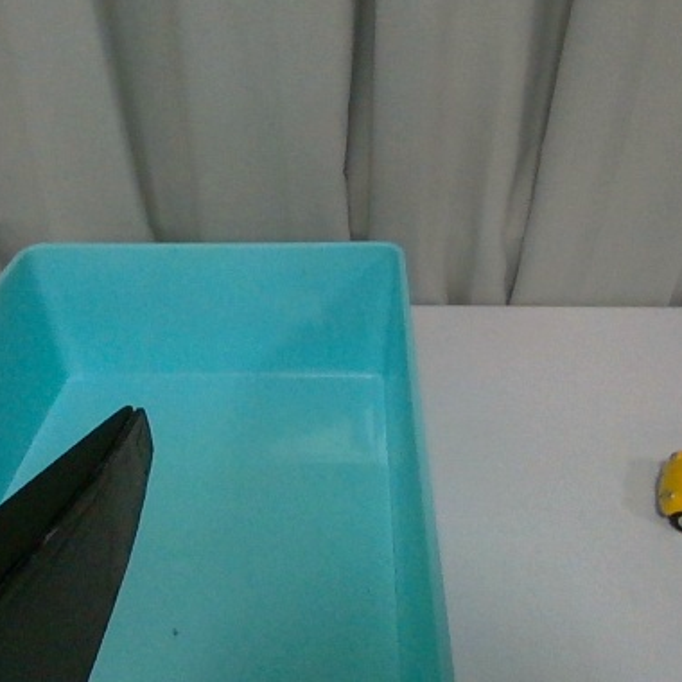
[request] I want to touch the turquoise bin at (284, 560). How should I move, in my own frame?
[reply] Roughly 49 millimeters to the left, 250 millimeters down and 166 millimeters forward.
